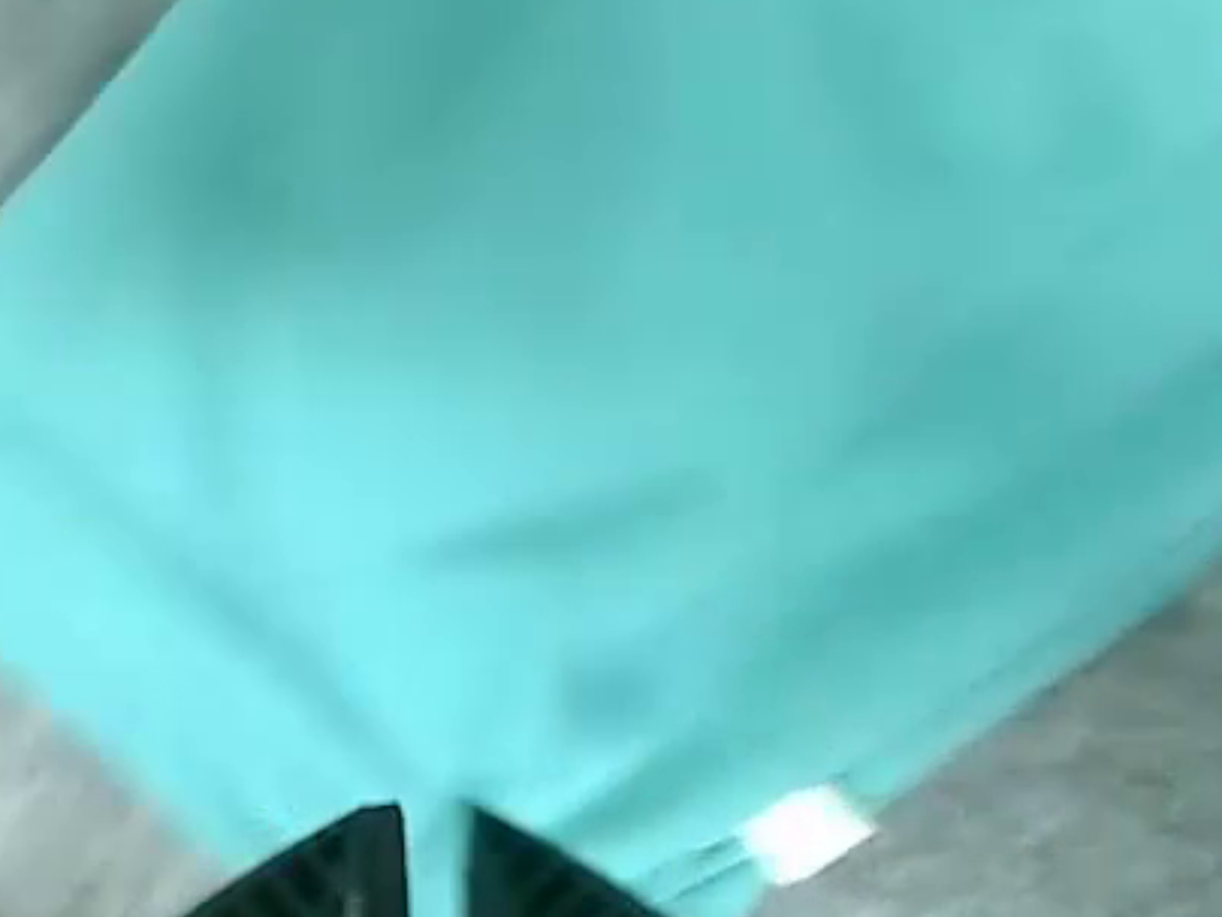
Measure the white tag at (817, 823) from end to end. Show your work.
Actual size ≈ 1.6 cm
Endpoints: (762, 861), (849, 802)
Size in the image = sqrt((849 - 762)^2 + (861 - 802)^2) = 105 px
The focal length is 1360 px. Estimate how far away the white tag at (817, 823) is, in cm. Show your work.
Depth = focal length * actual size / size in the image = 1360 * 1.6 / 105 = 20.7 cm
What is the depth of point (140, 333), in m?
0.193
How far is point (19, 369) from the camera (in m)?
0.196
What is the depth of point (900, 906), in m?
0.213
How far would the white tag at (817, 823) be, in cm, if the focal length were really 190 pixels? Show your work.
Depth = focal length * actual size / size in the image = 190 * 1.6 / 105 = 2.9 cm
